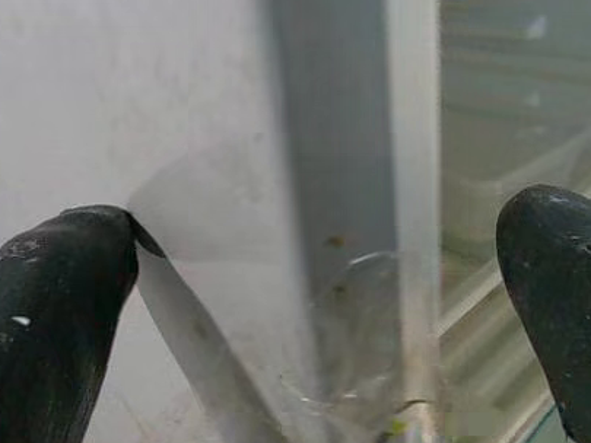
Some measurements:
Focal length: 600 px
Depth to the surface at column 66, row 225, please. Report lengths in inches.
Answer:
About 3.3 inches.
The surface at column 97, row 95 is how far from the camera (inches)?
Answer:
About 3.7 inches.
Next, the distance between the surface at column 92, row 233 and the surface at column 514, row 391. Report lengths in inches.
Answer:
About 18.1 inches.
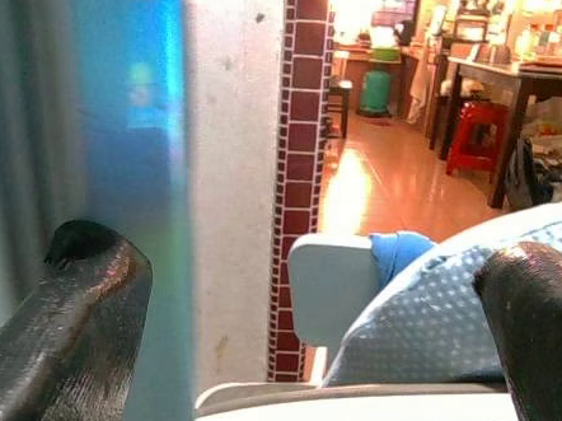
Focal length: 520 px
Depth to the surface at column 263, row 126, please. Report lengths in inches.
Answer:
About 34.2 inches.
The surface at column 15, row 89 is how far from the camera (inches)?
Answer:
About 3.6 inches.
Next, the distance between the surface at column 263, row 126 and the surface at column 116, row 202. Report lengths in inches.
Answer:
About 30.8 inches.
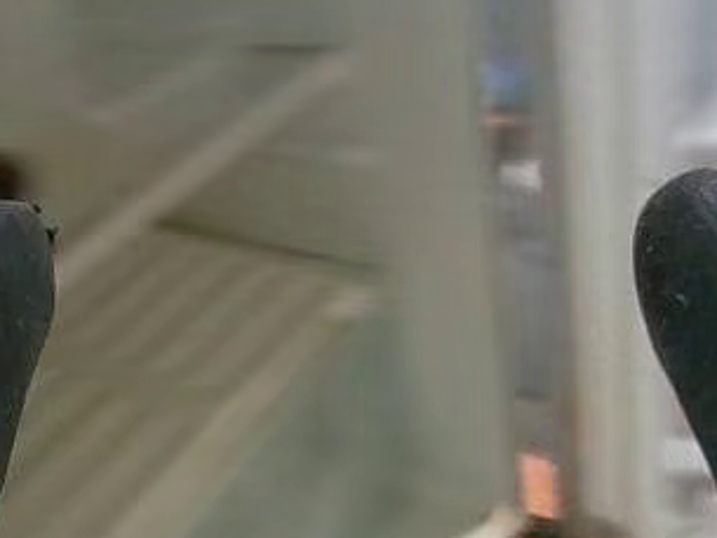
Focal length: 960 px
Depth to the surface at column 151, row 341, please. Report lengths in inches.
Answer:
About 25.5 inches.
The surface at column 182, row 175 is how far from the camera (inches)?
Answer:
About 19.8 inches.
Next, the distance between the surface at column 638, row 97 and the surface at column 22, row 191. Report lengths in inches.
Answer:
About 12.2 inches.
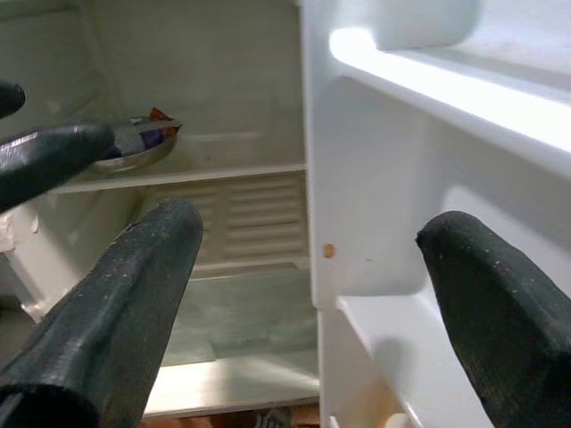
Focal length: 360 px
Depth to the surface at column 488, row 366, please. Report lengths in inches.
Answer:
About 2.9 inches.
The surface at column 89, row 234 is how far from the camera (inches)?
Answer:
About 20.4 inches.
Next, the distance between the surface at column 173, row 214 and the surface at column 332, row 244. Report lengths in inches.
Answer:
About 8.2 inches.
